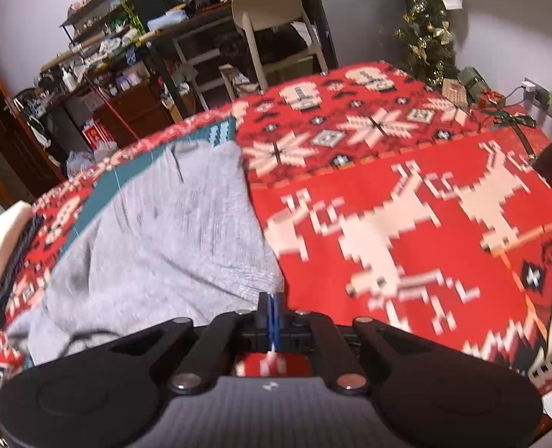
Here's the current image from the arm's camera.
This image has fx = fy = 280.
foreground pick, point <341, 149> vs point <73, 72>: point <341, 149>
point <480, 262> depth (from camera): 6.4 inches
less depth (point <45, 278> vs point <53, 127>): point <45, 278>
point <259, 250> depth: 8.6 inches
